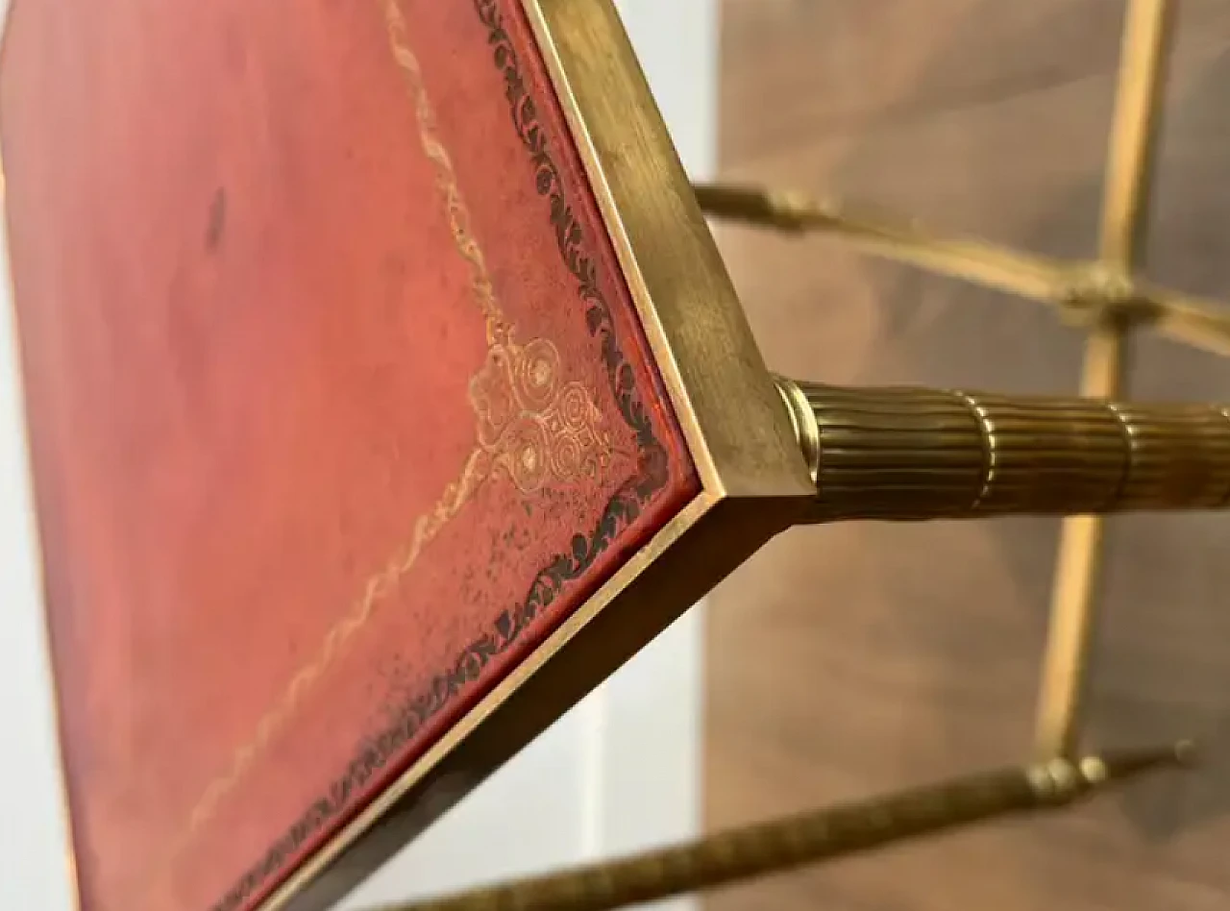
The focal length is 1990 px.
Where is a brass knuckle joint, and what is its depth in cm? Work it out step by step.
Location: (1105, 300)
Edge pixels: (1057, 293), (1160, 307)
Size in the image = √((1160 − 1057)² + (307 − 293)²) = 104 px
Actual size ≈ 3.2 cm
Depth = focal length × actual size / size in the image = 1990 × 3.2 / 104 = 61.2 cm
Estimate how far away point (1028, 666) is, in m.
0.699
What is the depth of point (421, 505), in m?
0.416
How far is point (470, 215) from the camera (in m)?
0.406
